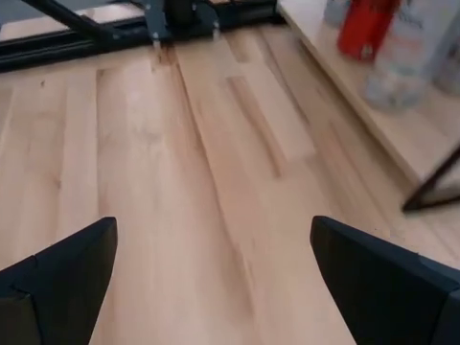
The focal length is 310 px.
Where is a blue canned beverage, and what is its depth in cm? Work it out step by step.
Pixel: (430, 22)
Edge pixels: (387, 32), (441, 61)
Apparent size = √((441 - 387)² + (61 - 32)²) = 61 px
Real size ≈ 5.7 cm
Depth = focal length · real size / apparent size = 310 · 5.7 / 61 = 29.0 cm
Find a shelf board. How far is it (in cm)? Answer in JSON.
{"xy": [419, 133], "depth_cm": 32.9}
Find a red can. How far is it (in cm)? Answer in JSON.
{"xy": [361, 38], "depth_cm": 38.2}
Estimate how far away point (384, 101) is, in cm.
34.2
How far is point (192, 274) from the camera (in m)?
0.306
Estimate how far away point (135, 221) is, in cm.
34.6
